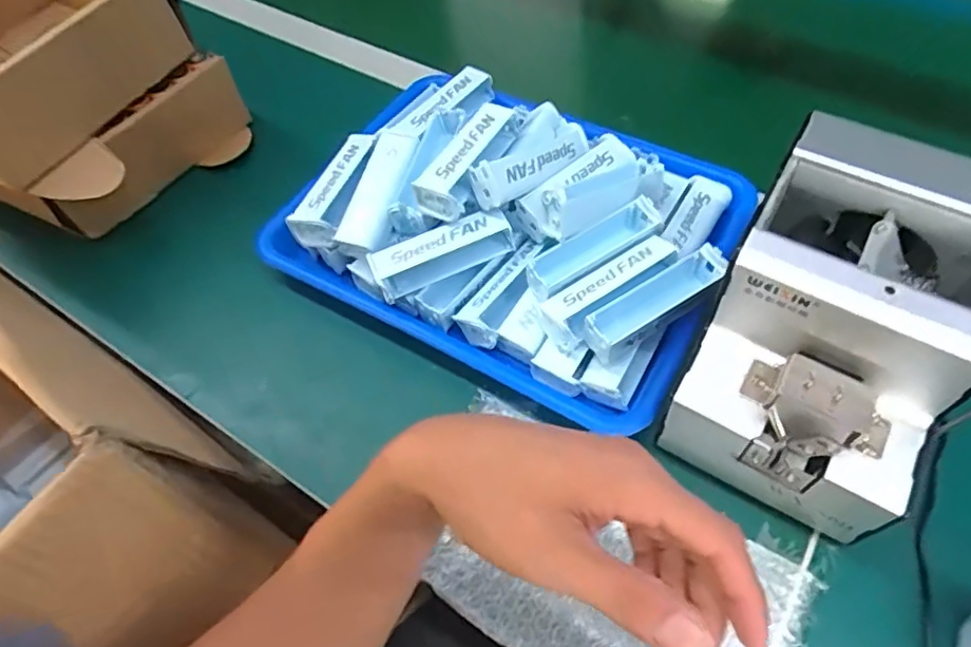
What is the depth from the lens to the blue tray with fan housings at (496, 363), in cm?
46.3
